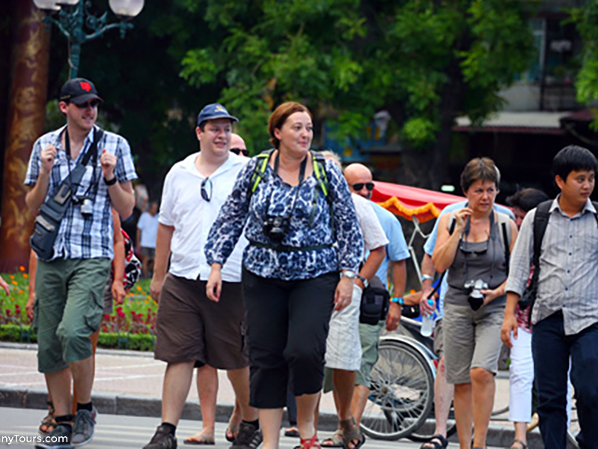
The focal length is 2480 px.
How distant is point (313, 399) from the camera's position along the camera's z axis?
13.1 m

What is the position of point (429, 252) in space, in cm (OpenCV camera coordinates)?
(88, 19, 1681)

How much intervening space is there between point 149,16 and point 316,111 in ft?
14.3

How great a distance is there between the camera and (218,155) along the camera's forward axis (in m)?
15.1

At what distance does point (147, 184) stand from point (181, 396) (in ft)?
141

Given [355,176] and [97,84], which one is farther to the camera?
[97,84]

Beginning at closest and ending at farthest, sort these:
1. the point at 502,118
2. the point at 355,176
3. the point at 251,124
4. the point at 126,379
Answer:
the point at 355,176
the point at 126,379
the point at 251,124
the point at 502,118

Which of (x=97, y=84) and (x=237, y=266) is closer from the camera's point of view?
(x=237, y=266)

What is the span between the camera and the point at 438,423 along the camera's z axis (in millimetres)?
17200

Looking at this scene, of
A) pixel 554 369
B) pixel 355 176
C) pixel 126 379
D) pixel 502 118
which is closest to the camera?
pixel 554 369

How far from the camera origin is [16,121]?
4683 cm

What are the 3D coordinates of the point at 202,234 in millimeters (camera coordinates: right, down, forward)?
(-575, 62, 14799)

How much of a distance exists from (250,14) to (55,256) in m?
38.2

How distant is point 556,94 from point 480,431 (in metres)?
54.6

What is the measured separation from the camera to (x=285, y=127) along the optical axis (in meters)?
13.3

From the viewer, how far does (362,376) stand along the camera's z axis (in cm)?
1756

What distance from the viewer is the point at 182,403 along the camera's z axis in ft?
47.4

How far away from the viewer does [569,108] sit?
68.5m

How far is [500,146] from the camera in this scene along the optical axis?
224 ft

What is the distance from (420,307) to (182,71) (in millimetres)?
34045

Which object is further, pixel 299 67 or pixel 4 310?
pixel 299 67

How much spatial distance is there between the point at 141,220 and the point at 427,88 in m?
6.77

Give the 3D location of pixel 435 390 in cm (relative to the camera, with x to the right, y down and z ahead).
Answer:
(97, 117, 1751)
